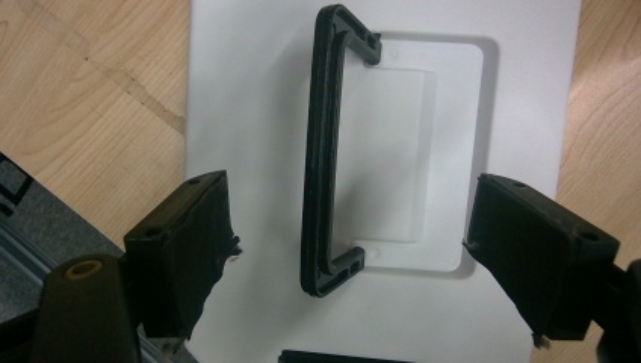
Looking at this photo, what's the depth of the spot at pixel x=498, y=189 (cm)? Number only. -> 8.8
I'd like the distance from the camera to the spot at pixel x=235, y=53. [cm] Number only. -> 16.0
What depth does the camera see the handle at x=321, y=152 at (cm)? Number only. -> 11.3
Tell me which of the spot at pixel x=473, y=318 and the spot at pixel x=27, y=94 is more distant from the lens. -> spot at pixel x=27, y=94
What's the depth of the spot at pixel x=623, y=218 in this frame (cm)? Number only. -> 17.2
